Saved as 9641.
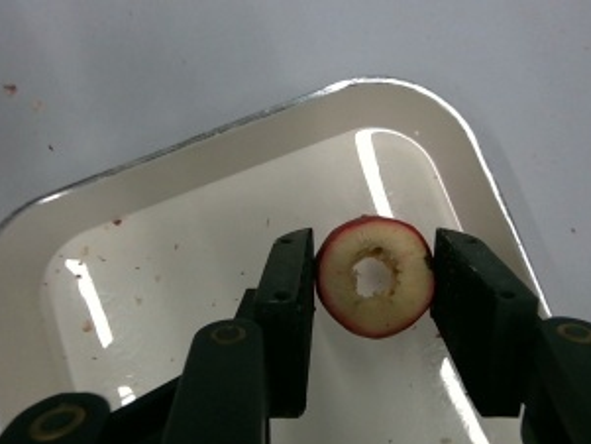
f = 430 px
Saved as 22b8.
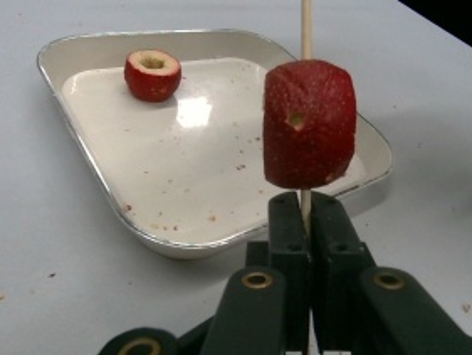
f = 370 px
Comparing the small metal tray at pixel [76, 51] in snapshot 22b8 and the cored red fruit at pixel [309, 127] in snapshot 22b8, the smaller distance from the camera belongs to the cored red fruit.
